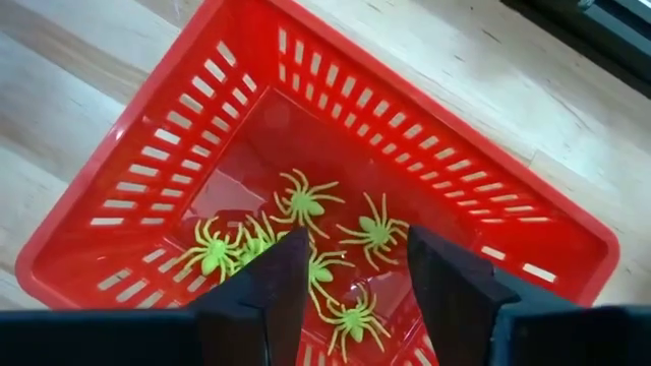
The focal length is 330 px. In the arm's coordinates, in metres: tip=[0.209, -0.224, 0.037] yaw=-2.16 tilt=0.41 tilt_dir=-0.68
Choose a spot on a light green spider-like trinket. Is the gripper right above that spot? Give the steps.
Light green spider-like trinket: pixel (319, 275)
Where the gripper would land: (351, 227)
Error right in the image ≈ -0.015 m
Error up in the image ≈ -0.022 m
Image right, in the arm's axes = (cos(yaw), sin(yaw)) = (cos(-2.16), sin(-2.16)) = (-0.556, -0.831)
Image up, in the arm's axes = (-sin(yaw), cos(yaw)) = (0.831, -0.556)
Move = error right × image right + error up × image up = -0.015 × (-0.556, -0.831) + (-0.022) × (0.831, -0.556) = (-0.010, 0.025) m
New position = tip + move = (0.209, -0.224) + (-0.010, 0.025) = (0.199, -0.199) m
Length of the move = √((-0.010)² + 0.025²) = 0.027 m
Lined up (within 0.02 m)? 0.027 ≥ 0.02, so no
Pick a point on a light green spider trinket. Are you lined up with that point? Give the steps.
Light green spider trinket: pixel (356, 320)
Where the gripper would land: (351, 227)
Error right in the image ≈ 0.001 m
Error up in the image ≈ -0.044 m
Image right, in the arm's axes = (cos(yaw), sin(yaw)) = (cos(-2.16), sin(-2.16)) = (-0.556, -0.831)
Image up, in the arm's axes = (-sin(yaw), cos(yaw)) = (0.831, -0.556)
Move = error right × image right + error up × image up = 0.001 × (-0.556, -0.831) + (-0.044) × (0.831, -0.556) = (-0.037, 0.024) m
New position = tip + move = (0.209, -0.224) + (-0.037, 0.024) = (0.172, -0.200) m
Length of the move = √((-0.037)² + 0.024²) = 0.044 m
Lined up (within 0.02 m)? 0.044 ≥ 0.02, so no
